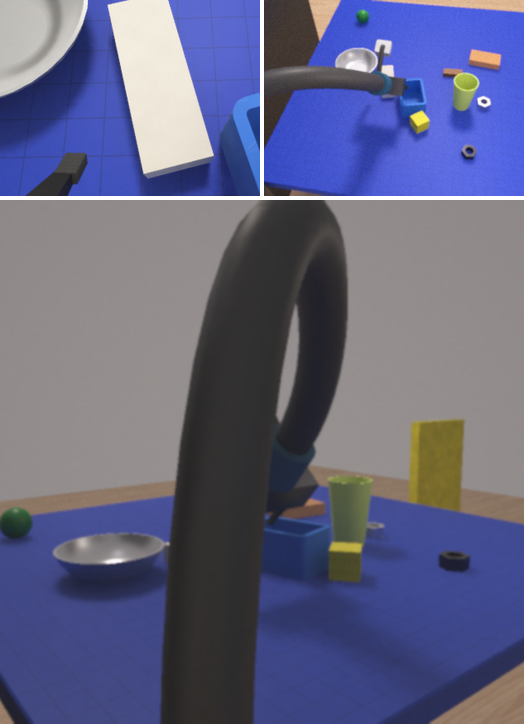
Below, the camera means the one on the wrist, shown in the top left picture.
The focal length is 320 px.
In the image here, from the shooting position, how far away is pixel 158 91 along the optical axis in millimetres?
223

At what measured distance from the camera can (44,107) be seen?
264 mm

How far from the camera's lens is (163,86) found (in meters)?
0.224

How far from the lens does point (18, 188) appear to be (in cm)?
24.5

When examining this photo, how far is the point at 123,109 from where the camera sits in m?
0.254

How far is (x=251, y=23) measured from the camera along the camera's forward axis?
262 mm
